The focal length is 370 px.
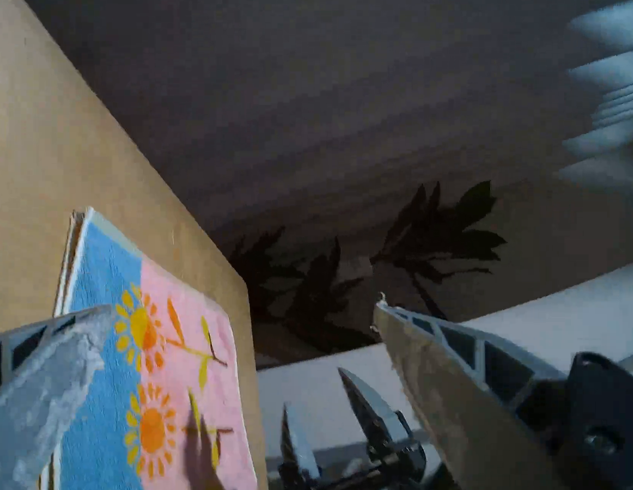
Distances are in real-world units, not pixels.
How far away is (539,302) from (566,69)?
869 mm

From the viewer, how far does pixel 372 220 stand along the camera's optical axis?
5.328 ft

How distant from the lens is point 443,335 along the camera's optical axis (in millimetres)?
93

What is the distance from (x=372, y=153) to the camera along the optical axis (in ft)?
4.31

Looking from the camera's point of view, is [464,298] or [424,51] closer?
[424,51]

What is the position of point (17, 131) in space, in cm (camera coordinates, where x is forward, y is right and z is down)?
(25.7, -24.9, -9.3)

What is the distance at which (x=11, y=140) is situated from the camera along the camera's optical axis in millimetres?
249

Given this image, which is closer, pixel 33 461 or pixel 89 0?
pixel 33 461

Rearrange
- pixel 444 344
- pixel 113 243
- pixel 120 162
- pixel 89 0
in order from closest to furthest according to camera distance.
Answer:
pixel 444 344 → pixel 113 243 → pixel 120 162 → pixel 89 0

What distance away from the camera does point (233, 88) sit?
3.214 feet

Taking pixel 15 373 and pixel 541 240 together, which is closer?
pixel 15 373

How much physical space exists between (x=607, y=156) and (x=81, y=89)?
2137 mm

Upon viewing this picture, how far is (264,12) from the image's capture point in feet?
2.74

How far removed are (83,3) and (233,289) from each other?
75.9 centimetres

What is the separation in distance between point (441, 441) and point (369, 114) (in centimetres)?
118.2

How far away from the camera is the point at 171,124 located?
102.1cm

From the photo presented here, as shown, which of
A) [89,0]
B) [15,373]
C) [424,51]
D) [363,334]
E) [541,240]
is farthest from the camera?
[541,240]

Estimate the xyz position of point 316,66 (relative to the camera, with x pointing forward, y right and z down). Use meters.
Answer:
(0.993, 0.012, -0.491)

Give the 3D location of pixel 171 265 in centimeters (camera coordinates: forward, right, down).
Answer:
(49.5, -19.8, 3.1)

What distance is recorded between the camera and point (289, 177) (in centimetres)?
130.3

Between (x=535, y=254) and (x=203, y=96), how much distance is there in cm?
139.2

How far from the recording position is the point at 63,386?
0.08 metres

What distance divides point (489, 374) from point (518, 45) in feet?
4.40
